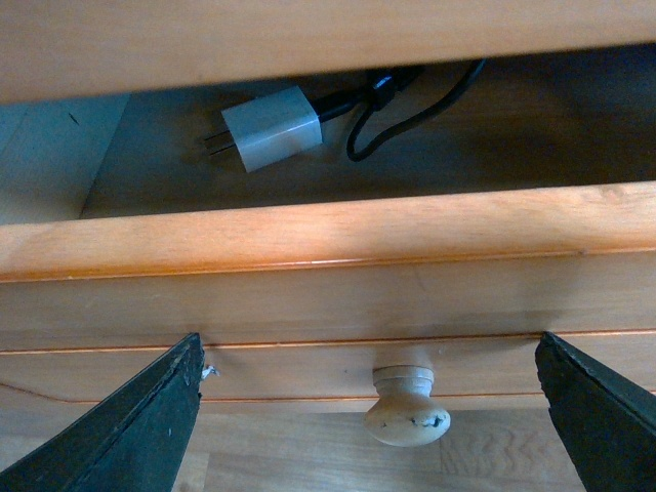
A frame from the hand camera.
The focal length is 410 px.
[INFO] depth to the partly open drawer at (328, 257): 71mm
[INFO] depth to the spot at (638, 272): 74mm
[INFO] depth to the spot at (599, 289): 79mm
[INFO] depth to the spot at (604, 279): 76mm
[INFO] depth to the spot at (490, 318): 90mm
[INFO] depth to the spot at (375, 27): 81mm
